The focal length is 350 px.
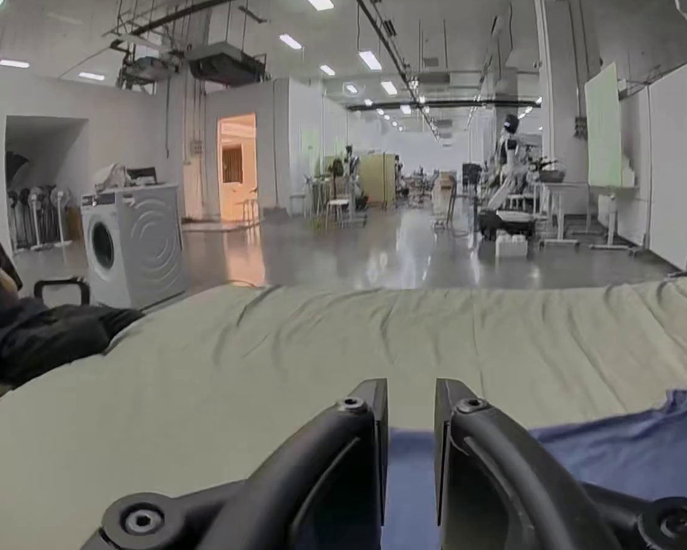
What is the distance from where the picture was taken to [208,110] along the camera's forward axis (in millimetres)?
7202

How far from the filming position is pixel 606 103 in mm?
2805

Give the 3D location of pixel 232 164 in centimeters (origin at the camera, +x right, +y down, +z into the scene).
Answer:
(-257.2, -239.6, 746.6)

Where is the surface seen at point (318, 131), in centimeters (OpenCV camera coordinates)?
(-64.8, -323.6, 755.4)

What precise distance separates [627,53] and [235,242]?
878.4 cm

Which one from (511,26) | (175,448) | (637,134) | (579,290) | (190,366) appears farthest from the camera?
(511,26)

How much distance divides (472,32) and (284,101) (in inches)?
179.34

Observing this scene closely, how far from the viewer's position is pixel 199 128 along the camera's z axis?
7185 millimetres

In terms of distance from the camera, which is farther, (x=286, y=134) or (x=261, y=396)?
(x=286, y=134)

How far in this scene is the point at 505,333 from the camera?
27.91 inches

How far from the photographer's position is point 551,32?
4.221 metres

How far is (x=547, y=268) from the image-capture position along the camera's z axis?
2755mm

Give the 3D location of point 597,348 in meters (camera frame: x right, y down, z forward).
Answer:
(0.499, 0.167, 0.569)

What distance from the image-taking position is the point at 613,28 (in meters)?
4.444

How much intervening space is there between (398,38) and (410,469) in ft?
28.598

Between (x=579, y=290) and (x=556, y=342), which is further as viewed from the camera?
(x=579, y=290)

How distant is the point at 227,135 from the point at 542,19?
6.936m

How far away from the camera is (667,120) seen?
189.9 centimetres

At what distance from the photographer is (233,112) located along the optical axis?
707.0 centimetres

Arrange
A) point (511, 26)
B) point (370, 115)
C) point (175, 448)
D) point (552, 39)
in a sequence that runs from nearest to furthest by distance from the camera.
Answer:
point (175, 448) < point (552, 39) < point (511, 26) < point (370, 115)

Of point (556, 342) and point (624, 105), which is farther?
point (624, 105)

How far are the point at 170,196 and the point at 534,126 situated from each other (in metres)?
7.291

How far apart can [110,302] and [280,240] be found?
10.047ft
